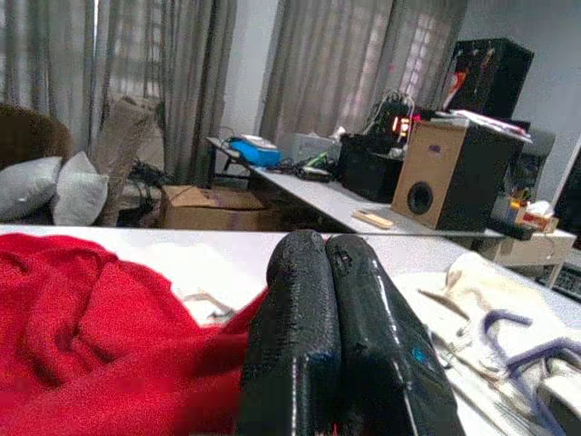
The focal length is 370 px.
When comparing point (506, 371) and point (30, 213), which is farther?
point (30, 213)

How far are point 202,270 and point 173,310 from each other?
0.157 metres

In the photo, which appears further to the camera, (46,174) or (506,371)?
(46,174)

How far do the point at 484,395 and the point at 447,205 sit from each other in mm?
785

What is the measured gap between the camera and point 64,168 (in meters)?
1.243

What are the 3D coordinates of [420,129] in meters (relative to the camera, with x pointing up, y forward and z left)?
(0.301, 1.215, -0.423)

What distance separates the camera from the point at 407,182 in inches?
49.38

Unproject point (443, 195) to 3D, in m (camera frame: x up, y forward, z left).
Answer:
(0.075, 1.123, -0.460)

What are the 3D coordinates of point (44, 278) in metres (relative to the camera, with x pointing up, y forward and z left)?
(-0.045, 0.283, 0.192)

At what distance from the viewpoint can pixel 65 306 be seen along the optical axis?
0.857ft

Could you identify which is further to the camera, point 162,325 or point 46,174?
point 46,174

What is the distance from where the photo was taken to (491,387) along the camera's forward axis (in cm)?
44.6

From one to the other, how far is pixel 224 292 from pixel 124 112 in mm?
1052

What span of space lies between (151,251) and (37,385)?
1.117 feet

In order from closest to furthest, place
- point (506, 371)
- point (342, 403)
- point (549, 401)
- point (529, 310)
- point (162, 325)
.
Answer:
point (342, 403) < point (162, 325) < point (549, 401) < point (506, 371) < point (529, 310)

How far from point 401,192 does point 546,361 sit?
884mm

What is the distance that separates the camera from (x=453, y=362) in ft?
1.560

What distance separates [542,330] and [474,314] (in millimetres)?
101

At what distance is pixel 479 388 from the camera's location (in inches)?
17.35

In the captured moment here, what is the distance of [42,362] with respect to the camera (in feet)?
0.700

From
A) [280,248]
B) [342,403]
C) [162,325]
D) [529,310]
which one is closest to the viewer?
[342,403]

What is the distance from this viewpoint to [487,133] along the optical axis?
1097 millimetres

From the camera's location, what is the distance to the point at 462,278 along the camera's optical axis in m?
0.694
